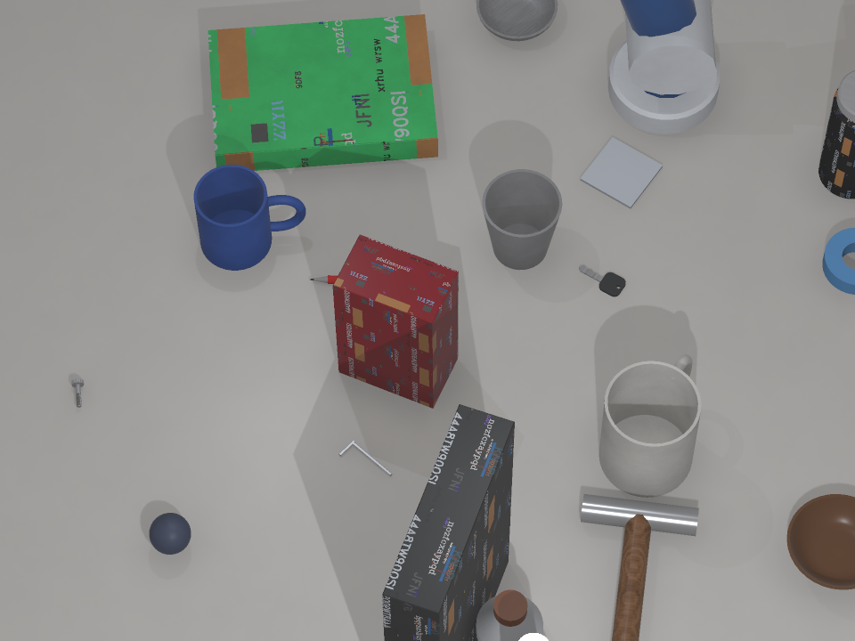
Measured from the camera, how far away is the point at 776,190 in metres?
2.849

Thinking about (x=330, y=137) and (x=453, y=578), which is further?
(x=330, y=137)

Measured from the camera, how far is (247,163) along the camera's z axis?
2.851 metres

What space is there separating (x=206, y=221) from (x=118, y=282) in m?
0.126

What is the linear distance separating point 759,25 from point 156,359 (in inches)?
29.03

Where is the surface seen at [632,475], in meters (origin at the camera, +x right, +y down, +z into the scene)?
(0.195, 0.147, 2.646)

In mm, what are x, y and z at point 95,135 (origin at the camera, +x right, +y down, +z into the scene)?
(-343, -191, 2887)

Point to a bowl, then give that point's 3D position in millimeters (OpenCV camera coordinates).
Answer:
[517,17], at (95, -321, 2953)

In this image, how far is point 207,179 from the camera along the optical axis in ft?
9.084

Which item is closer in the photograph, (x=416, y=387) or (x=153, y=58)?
(x=416, y=387)

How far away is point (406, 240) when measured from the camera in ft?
9.261

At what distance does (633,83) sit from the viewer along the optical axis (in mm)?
2873

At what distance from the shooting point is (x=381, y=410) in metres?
2.727

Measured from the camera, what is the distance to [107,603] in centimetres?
262.9

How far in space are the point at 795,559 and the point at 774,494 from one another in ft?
0.279

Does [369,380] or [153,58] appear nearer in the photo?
[369,380]

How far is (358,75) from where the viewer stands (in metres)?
2.880

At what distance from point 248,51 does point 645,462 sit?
634mm

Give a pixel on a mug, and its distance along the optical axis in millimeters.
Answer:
(238, 216), 2833 millimeters
